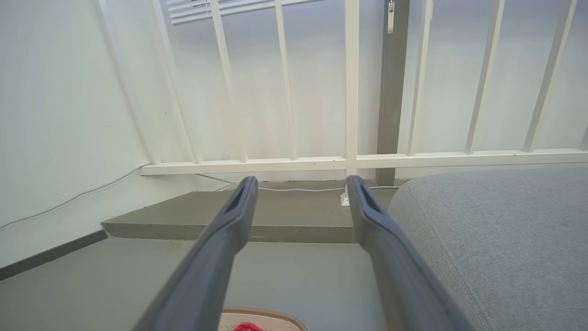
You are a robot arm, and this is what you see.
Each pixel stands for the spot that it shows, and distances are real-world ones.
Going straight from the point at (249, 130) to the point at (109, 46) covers 58.0 centimeters.
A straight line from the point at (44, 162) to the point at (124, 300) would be 55.2 centimeters long.
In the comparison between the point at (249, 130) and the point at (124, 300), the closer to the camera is the point at (124, 300).
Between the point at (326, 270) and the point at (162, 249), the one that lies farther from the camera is the point at (162, 249).
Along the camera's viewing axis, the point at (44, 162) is 73.9 centimeters out.
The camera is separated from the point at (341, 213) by 80.7 centimeters.
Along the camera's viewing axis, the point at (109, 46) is 74.6 centimeters out.
